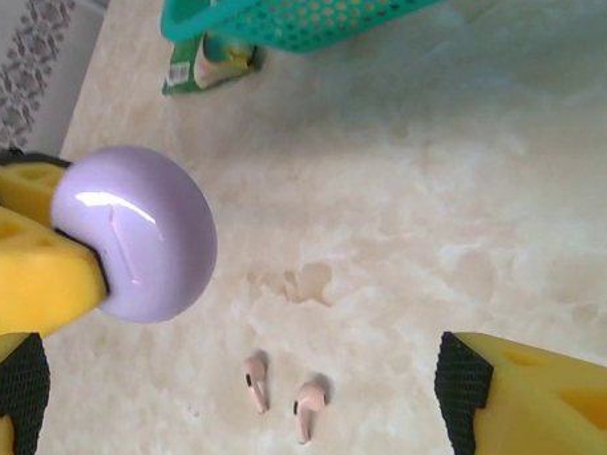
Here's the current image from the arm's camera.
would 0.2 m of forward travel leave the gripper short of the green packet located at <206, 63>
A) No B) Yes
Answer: B)
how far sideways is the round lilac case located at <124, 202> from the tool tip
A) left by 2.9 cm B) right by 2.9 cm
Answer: A)
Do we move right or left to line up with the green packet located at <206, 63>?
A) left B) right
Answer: A)
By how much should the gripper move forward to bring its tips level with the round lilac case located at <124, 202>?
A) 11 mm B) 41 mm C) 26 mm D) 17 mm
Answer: B)
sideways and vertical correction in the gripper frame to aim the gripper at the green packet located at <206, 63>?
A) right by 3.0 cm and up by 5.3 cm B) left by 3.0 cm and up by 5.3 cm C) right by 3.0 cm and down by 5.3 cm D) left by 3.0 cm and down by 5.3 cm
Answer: D)
